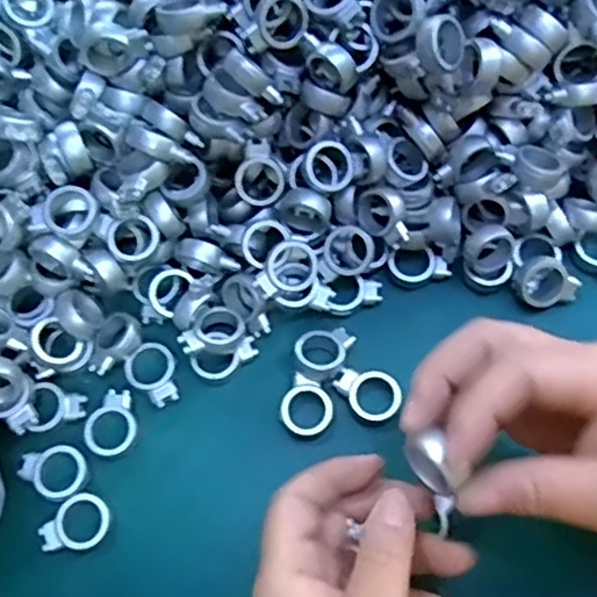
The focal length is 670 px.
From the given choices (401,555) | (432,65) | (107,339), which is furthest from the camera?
(107,339)

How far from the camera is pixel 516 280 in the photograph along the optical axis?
14.09 inches

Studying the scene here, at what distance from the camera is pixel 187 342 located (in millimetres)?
337

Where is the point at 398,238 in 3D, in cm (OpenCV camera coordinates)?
(5.2, -3.1, 35.2)

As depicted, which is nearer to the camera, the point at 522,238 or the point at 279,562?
the point at 279,562

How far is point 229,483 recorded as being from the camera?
13.05 inches

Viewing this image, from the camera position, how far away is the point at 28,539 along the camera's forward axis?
31.6cm

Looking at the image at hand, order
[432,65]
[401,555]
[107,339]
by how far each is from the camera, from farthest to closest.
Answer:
1. [107,339]
2. [432,65]
3. [401,555]

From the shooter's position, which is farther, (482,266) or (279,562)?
(482,266)

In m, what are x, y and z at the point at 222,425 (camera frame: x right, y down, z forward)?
(-0.039, 0.065, 0.339)

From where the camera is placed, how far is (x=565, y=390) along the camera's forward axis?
22.7 cm

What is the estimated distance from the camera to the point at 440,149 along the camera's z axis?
349mm

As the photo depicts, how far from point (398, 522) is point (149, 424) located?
14.4 cm

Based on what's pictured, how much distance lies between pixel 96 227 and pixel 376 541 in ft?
0.68

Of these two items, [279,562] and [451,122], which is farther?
[451,122]

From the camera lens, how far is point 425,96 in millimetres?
344

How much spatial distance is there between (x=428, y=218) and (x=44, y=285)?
0.20m

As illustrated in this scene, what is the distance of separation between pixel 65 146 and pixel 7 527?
0.616 ft

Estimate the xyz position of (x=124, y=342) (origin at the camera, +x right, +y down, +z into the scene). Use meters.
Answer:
(-0.090, 0.023, 0.345)

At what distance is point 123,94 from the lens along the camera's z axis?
1.129 feet

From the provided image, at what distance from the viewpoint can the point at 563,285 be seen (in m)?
0.35

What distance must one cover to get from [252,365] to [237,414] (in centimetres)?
2.7

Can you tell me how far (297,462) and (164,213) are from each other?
144mm
